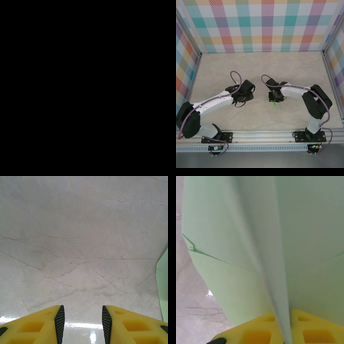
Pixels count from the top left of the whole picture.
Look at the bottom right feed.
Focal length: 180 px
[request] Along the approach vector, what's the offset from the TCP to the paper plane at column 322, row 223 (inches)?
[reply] Approx. 0.3 in
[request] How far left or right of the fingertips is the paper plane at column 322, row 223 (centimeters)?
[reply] 1.5 cm right
